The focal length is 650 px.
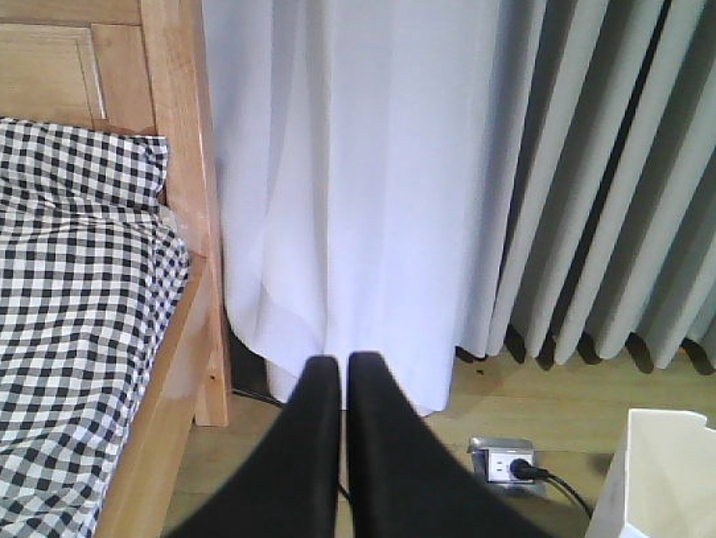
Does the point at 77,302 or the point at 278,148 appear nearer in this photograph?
the point at 77,302

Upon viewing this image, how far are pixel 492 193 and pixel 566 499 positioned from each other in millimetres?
561

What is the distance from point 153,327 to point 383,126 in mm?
452

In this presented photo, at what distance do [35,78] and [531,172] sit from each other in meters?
0.792

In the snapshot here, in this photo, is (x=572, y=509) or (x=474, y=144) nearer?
(x=474, y=144)

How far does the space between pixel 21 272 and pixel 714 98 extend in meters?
1.061

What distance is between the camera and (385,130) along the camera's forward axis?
3.258 ft

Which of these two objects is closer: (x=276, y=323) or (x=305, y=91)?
(x=305, y=91)

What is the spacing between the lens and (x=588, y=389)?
4.667 ft

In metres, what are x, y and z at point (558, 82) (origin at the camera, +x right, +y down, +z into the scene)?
(0.320, -0.298, 1.046)

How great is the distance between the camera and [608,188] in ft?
3.920

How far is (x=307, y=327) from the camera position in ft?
3.701

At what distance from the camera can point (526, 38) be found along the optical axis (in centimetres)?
100.4

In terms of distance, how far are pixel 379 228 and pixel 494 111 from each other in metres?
0.268

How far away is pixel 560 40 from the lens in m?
1.033

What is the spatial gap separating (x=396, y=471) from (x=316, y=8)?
881 millimetres

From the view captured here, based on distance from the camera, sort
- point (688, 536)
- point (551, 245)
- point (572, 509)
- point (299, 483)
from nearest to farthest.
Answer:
1. point (299, 483)
2. point (688, 536)
3. point (572, 509)
4. point (551, 245)

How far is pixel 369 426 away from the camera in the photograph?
92 millimetres

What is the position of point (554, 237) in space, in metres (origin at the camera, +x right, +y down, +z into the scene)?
(0.380, -0.062, 1.280)

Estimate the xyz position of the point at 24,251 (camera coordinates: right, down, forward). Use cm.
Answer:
(-38.2, -2.0, 74.7)

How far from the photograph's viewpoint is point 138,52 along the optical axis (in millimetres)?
836

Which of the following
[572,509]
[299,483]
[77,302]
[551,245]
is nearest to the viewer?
[299,483]

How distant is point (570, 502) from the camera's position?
1203 mm
